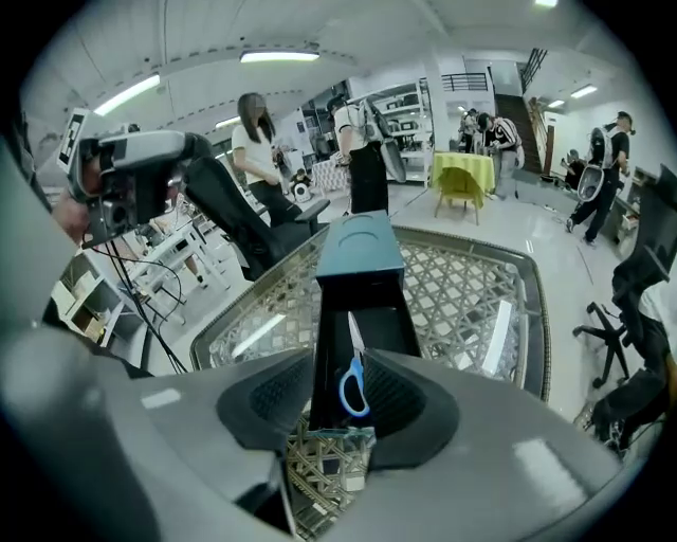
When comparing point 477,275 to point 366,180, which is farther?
point 366,180

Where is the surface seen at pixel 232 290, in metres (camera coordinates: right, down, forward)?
(-1.311, 0.237, 1.752)

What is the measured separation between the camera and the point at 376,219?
37.2cm

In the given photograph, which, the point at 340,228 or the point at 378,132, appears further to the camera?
the point at 378,132

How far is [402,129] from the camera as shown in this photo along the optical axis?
218.9 centimetres

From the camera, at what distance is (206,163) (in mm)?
362

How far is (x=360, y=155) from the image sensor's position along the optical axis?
1.271 meters

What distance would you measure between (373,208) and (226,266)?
2.341 m

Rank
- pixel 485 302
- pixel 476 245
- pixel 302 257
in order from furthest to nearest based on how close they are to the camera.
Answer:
pixel 302 257, pixel 476 245, pixel 485 302

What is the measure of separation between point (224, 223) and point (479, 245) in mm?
955

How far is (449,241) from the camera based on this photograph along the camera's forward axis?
356mm

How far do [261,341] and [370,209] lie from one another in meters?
1.617

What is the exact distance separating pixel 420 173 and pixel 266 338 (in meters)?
3.747

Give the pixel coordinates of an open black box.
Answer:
(387, 326)

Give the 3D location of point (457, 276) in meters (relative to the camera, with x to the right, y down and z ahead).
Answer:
(0.247, 0.011, 0.286)

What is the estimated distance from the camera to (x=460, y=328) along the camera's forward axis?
0.215 meters

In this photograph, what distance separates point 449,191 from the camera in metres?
1.585

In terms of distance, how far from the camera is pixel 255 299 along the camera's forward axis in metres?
0.389
